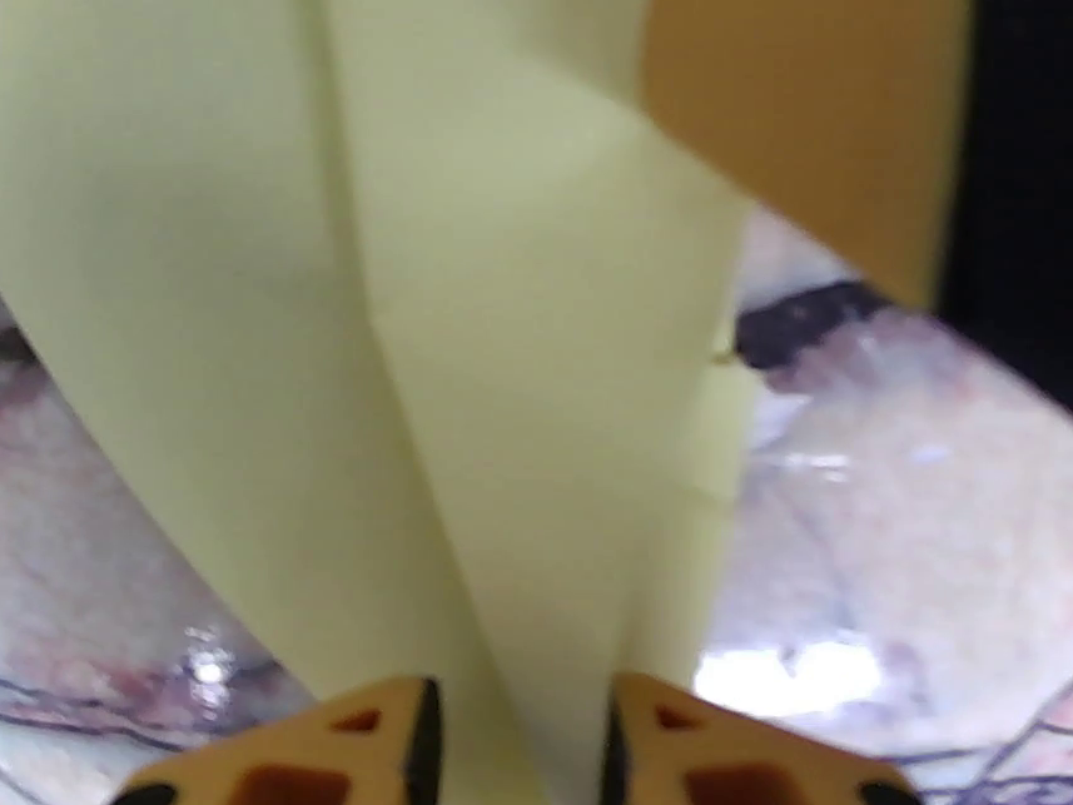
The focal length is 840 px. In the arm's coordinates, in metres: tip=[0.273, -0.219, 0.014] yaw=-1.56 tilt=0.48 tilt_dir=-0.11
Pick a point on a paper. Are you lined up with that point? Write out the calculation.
Paper: at (462, 490)
Going straight down, the gripper lands at: (471, 657)
Gap right in the picture ≈ -0.001 m
Gap up in the picture ≈ 0.023 m
Picture right, in the arm's axes = (cos(yaw), sin(yaw)) = (cos(-1.56), sin(-1.56)) = (0.011, -1.000)
Picture up, in the arm's axes = (-sin(yaw), cos(yaw)) = (1.000, 0.011)
Move = gap right × picture right + gap up × picture up = -0.001 × (0.011, -1.000) + 0.023 × (1.000, 0.011) = (0.023, 0.001) m
New position = tip + move = (0.273, -0.219) + (0.023, 0.001) = (0.296, -0.218) m
Length of the move = √(0.023² + 0.001²) = 0.023 m
Lined up (within 0.02 m)? 0.023 ≥ 0.02, so no
